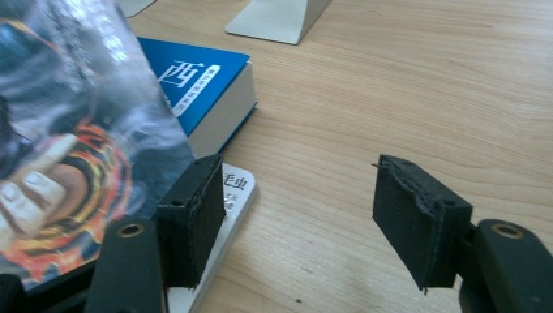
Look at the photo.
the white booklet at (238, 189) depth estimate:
16.3cm
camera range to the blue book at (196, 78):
17.1cm
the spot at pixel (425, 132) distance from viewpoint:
18.3cm
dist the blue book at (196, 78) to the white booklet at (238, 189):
7.2cm
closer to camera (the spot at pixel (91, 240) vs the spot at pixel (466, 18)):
The spot at pixel (91, 240)
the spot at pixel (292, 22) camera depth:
27.5cm
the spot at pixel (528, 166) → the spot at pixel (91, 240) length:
23.1cm
